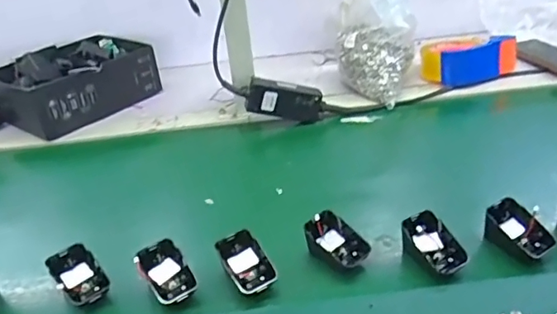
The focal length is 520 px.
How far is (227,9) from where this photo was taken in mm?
763

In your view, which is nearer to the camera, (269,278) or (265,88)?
(269,278)

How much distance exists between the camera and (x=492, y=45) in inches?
34.54

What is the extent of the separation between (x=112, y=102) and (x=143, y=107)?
5.5 centimetres

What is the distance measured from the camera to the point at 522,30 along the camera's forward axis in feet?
3.535

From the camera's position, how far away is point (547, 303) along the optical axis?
0.482 meters

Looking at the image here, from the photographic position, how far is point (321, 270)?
1.801 ft

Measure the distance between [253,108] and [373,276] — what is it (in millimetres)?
354

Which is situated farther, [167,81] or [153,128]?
[167,81]

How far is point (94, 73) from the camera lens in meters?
0.863

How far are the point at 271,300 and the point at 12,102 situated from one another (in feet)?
1.972

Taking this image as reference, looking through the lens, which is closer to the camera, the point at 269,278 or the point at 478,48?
the point at 269,278

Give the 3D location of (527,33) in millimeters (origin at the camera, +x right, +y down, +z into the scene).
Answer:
(512, -254, 1061)

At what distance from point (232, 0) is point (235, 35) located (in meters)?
0.053

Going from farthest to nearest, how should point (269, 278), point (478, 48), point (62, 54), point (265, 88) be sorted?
1. point (62, 54)
2. point (478, 48)
3. point (265, 88)
4. point (269, 278)

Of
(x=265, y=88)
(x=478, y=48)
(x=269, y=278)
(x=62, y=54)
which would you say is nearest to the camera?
(x=269, y=278)

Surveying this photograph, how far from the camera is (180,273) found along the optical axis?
0.538 m

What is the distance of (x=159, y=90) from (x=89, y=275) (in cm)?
49.0

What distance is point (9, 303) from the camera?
22.14 inches

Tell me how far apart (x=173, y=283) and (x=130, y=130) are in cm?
39.8

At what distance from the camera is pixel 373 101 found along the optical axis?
0.856 meters

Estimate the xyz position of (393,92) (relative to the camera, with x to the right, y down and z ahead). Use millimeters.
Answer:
(190, -106, 852)

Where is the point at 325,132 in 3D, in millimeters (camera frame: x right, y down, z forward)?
(77, -40, 853)
